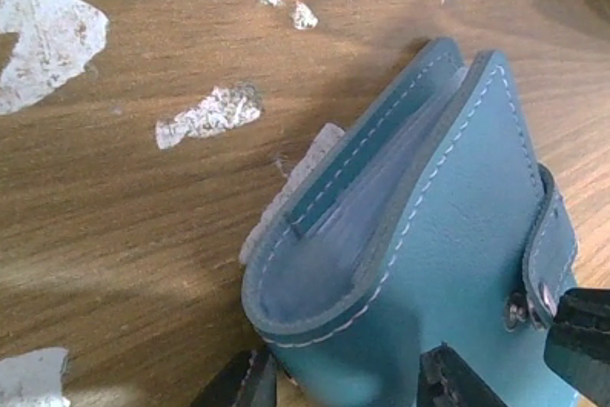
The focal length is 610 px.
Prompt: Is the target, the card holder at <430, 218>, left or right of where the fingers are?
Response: right

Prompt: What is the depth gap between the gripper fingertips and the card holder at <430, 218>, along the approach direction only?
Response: 1.3 centimeters

